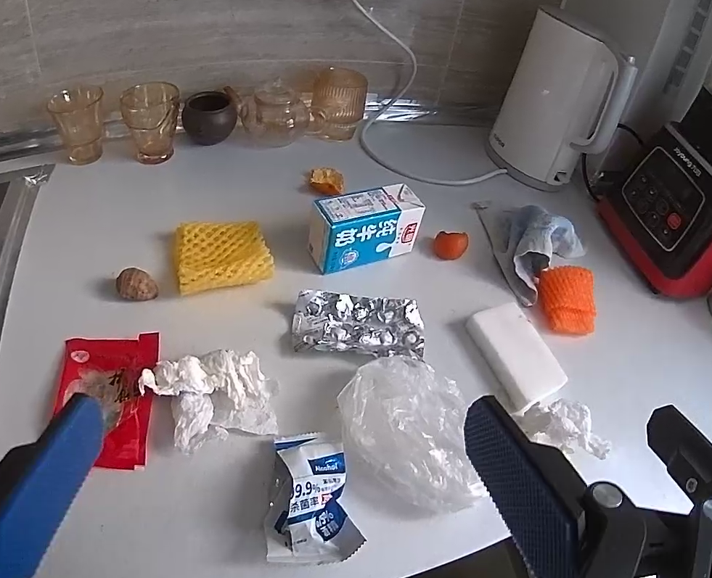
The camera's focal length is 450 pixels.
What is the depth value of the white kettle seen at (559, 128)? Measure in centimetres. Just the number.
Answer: 55.4
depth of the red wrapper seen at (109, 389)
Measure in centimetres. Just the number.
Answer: 30.8
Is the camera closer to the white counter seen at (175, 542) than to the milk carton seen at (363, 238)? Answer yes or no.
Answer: yes
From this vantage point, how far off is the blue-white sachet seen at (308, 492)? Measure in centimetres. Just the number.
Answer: 27.3
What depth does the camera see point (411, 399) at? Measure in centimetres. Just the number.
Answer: 34.4
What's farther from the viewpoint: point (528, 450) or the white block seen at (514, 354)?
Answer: white block seen at (514, 354)
